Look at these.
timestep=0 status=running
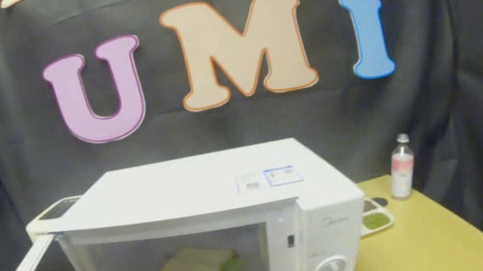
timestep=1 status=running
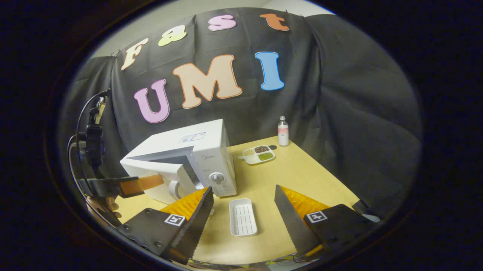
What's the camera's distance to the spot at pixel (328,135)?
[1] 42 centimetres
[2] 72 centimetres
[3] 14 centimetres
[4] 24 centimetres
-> 2
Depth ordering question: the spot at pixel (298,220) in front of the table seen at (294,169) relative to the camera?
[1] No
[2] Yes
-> 2
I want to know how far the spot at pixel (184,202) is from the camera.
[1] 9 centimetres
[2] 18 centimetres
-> 1
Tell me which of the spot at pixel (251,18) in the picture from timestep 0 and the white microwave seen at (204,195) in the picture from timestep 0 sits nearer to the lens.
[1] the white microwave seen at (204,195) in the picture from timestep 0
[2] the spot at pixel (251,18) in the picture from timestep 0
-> 1
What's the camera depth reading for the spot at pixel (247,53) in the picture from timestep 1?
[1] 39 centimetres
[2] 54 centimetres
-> 2
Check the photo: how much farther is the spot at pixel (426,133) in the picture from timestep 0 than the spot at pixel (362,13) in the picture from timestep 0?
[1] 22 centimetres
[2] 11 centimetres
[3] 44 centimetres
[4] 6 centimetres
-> 2
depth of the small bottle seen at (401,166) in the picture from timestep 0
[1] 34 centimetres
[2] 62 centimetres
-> 2
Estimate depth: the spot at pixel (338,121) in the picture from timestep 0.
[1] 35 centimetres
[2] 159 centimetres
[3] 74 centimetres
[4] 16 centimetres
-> 3
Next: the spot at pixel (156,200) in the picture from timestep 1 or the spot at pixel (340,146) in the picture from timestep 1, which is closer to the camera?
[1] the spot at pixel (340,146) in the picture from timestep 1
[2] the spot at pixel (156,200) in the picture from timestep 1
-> 2
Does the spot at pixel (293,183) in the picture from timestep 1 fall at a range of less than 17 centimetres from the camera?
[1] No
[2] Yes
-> 1
